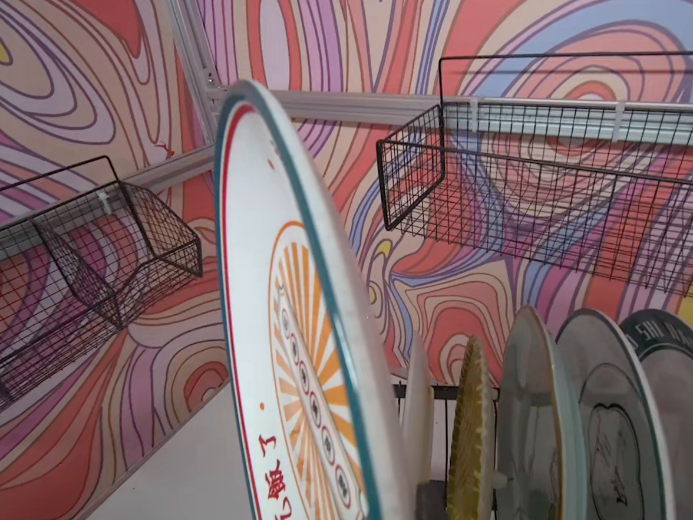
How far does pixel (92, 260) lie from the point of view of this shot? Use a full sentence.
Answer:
The estimated depth of pixel (92, 260) from the camera is 24.6 inches.
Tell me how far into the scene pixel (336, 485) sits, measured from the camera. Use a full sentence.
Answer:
Pixel (336, 485) appears at a camera distance of 5.7 inches.
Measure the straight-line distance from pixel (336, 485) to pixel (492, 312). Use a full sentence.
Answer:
In the real scene, pixel (336, 485) and pixel (492, 312) are separated by 20.2 inches, point to point.
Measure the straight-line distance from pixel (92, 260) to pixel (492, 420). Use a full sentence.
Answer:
distance from pixel (92, 260) to pixel (492, 420) is roughly 23.9 inches
